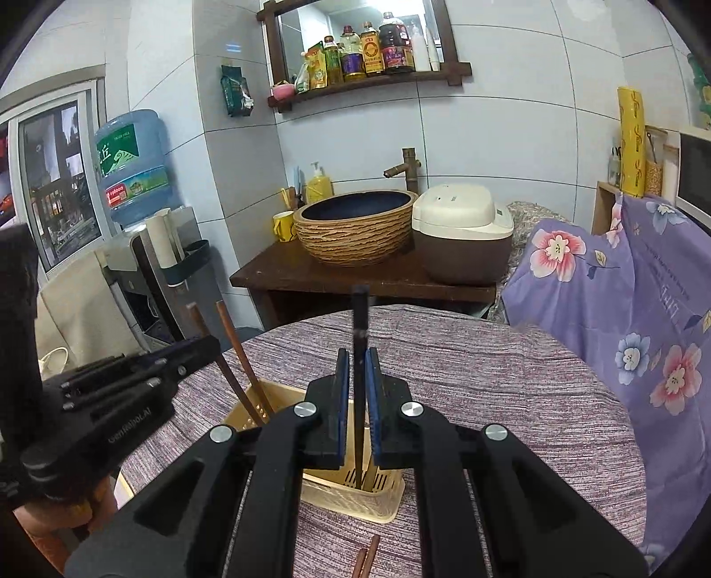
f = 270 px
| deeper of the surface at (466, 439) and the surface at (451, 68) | The surface at (451, 68). |
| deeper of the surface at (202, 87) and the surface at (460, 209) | The surface at (202, 87). |
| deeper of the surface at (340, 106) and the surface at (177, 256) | The surface at (340, 106). |
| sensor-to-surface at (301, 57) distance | 80.3 cm. |
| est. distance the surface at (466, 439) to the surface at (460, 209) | 50.0 cm. |
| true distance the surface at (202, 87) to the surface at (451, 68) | 80.6 cm. |
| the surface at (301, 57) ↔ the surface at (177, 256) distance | 90.7 cm. |
